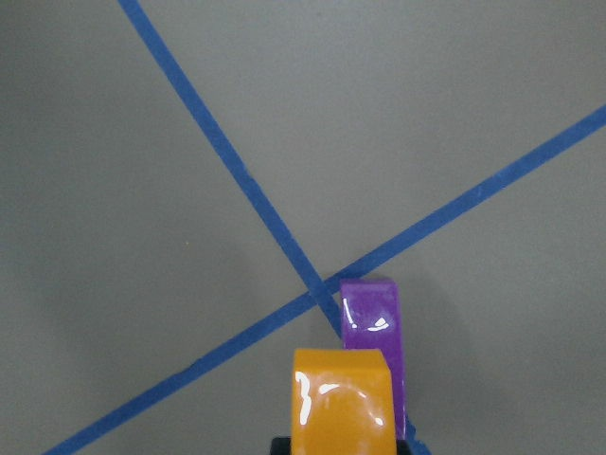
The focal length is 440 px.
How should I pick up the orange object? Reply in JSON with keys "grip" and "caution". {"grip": "close the fingers gently on two opposite sides", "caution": "avoid knocking the purple object next to it"}
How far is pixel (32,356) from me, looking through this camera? approximately 10.8 inches
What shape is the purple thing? A long, narrow rectangular block
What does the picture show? An orange block and a purple block are on a grey surface marked with crossing blue lines, with dark gripper tips just visible at the bottom edge.
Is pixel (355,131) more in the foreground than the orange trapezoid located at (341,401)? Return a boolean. false
